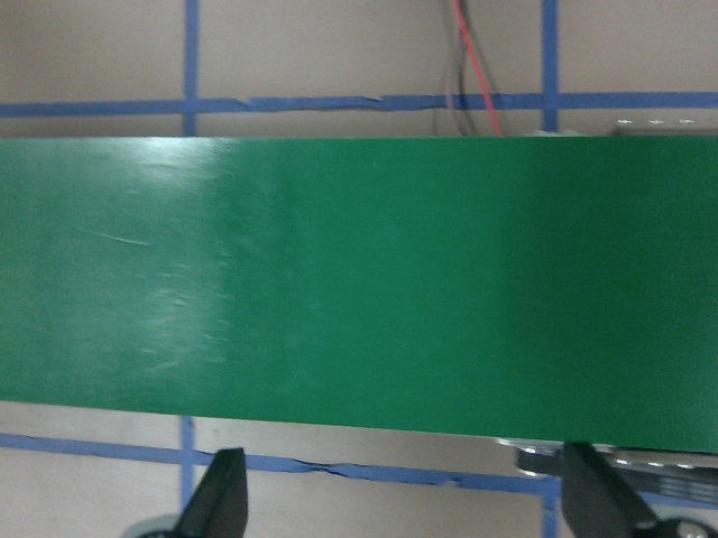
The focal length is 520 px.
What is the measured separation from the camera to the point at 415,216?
26.3cm

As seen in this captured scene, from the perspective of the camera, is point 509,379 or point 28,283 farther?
point 28,283

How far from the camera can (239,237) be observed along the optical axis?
0.279 meters

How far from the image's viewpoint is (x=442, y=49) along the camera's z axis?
0.331 metres

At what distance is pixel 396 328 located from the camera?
0.266m

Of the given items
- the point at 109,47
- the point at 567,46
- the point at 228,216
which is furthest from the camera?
the point at 109,47

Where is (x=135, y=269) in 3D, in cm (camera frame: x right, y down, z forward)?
(-12.7, 0.1, 28.9)

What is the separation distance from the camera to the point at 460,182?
0.848 feet

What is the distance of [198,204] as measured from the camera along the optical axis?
0.283m

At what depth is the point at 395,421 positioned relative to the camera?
0.265 metres

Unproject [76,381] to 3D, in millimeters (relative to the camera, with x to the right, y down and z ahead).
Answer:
(-162, 64, 293)

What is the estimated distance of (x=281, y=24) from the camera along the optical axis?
1.143 feet

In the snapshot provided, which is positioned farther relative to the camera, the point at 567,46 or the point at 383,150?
the point at 567,46

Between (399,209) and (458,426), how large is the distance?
4.46 inches

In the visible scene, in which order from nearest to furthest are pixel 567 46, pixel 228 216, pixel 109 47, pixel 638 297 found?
pixel 638 297
pixel 228 216
pixel 567 46
pixel 109 47

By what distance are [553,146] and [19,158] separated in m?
0.296

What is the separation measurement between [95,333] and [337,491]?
18.2cm

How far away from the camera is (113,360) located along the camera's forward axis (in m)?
0.290

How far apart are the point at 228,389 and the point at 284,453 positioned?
3.75 inches

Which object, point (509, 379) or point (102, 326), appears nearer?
point (509, 379)

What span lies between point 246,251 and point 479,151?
13.2 cm

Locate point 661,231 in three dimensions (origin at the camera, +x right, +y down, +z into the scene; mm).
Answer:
(141, -17, 245)
